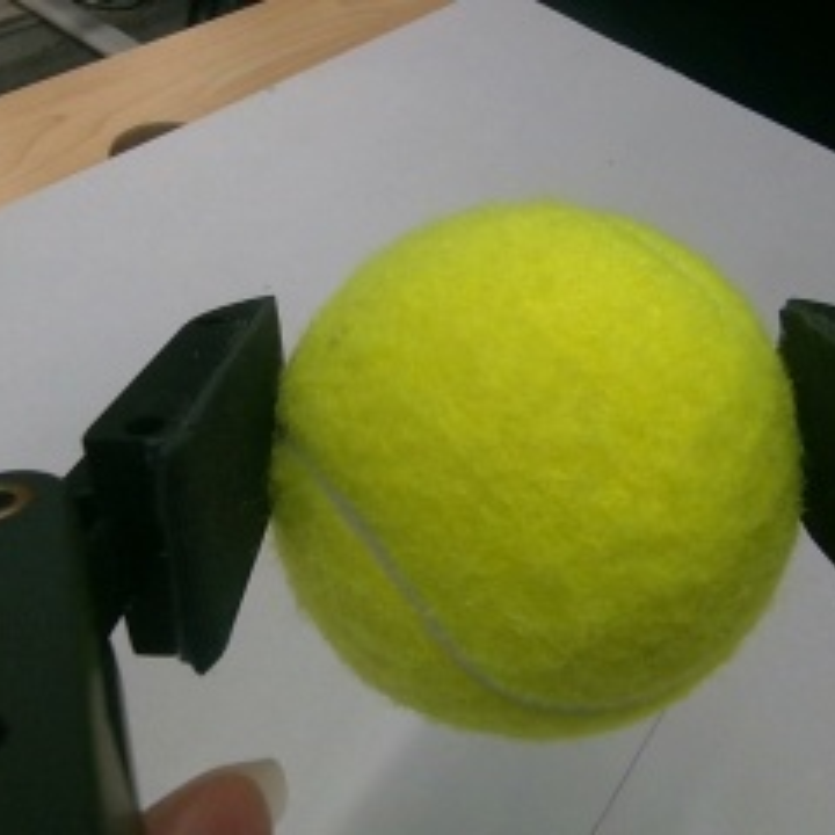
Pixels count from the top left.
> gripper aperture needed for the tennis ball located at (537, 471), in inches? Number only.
2.7
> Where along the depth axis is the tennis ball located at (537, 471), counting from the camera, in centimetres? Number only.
8.3
